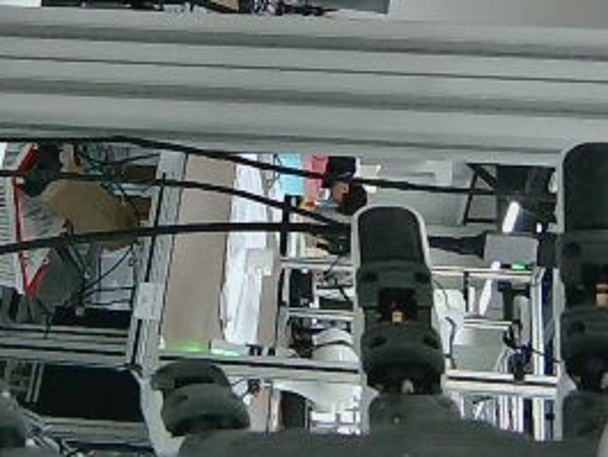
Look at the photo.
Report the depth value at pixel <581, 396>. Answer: 0.219 m
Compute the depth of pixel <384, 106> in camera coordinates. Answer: 0.494 m
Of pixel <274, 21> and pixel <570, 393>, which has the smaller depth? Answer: pixel <570, 393>
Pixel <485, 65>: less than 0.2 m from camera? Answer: no
